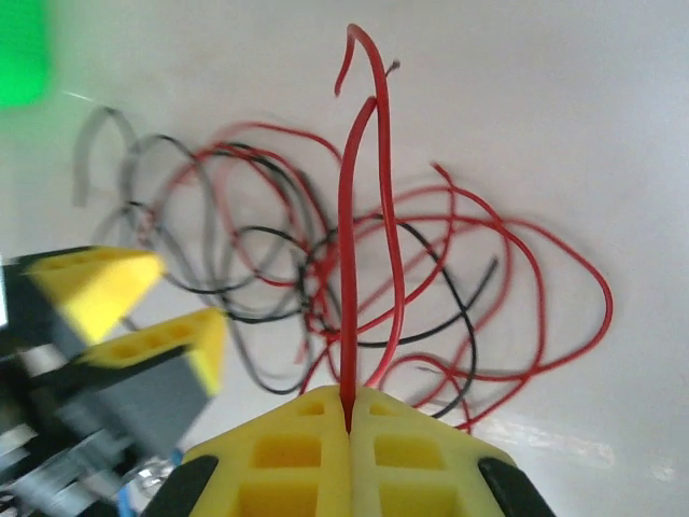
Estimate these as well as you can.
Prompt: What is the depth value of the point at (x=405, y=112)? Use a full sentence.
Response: Judging by eye, the point at (x=405, y=112) is 264 mm from the camera.

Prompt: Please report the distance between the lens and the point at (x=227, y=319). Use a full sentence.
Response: The point at (x=227, y=319) appears at a camera distance of 343 mm.

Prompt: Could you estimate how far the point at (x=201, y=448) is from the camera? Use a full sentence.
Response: Along the camera's viewing axis, the point at (x=201, y=448) is 66 mm out.

